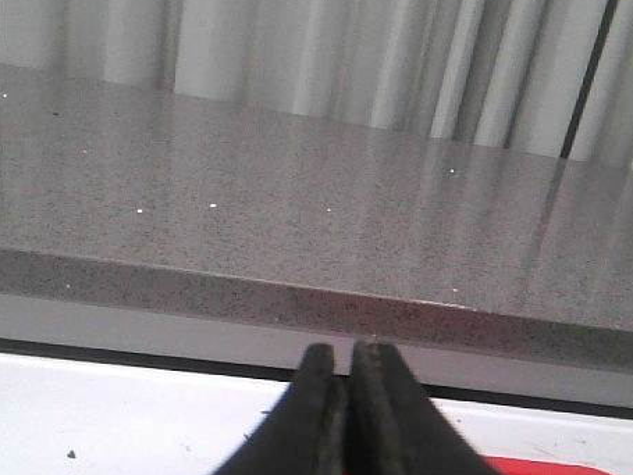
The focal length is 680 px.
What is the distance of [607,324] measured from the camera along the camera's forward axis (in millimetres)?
595

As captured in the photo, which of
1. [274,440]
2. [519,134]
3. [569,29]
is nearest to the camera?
[274,440]

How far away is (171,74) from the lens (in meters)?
1.194

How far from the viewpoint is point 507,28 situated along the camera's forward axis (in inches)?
44.99

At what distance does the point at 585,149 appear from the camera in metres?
1.217

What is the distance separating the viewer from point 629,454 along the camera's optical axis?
0.578 metres

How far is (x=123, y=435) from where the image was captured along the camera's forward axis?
0.515 meters

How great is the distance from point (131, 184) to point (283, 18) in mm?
535

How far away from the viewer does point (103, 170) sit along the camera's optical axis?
75.8cm

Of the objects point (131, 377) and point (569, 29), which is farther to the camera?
point (569, 29)

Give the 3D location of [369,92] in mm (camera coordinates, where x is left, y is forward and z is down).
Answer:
(-92, 1184, -253)

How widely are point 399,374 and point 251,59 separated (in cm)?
112.8

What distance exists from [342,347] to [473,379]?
0.126 m

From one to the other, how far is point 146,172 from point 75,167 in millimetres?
72

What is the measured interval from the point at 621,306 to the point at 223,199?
0.415m

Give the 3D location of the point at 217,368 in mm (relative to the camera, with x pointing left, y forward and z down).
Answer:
(87, 608, 116)

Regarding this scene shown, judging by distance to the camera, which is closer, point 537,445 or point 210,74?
point 537,445

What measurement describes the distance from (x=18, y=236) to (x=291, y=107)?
68.4 centimetres

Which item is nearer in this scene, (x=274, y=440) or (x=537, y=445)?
(x=274, y=440)

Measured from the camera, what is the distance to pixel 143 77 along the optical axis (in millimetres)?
1178

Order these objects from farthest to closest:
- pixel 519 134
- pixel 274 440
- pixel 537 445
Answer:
pixel 519 134 > pixel 537 445 > pixel 274 440

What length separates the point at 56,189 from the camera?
0.684m

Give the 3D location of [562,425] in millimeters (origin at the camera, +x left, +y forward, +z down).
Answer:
(-222, 606, 170)
